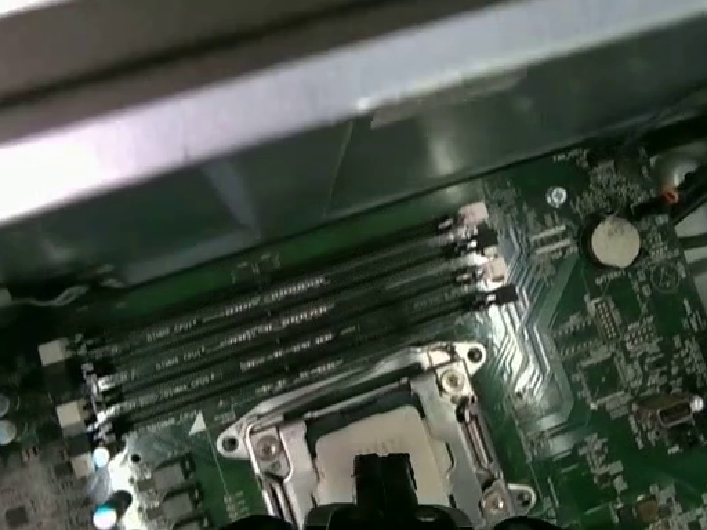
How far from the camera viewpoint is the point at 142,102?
0.171ft

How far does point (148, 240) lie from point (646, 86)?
0.147m

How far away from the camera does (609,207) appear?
0.219 m

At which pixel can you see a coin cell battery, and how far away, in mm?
(615, 240), 212 mm

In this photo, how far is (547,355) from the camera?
0.211m

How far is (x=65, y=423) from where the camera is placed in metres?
0.174

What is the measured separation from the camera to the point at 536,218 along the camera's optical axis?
8.49 inches

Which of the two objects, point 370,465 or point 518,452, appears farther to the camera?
point 518,452

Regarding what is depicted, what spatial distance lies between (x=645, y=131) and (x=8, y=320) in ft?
0.860

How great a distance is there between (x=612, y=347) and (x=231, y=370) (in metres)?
0.147

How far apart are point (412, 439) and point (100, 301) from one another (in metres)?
0.122

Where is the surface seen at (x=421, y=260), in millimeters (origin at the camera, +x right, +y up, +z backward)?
(26, 2, -206)

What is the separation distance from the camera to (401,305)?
20.4 centimetres

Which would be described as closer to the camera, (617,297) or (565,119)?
(565,119)

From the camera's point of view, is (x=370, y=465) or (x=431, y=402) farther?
(x=431, y=402)

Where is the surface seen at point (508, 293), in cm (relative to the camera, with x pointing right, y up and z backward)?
(5.5, -1.0, -19.4)

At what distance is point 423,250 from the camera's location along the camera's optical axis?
206mm

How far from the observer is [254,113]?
2.11 inches
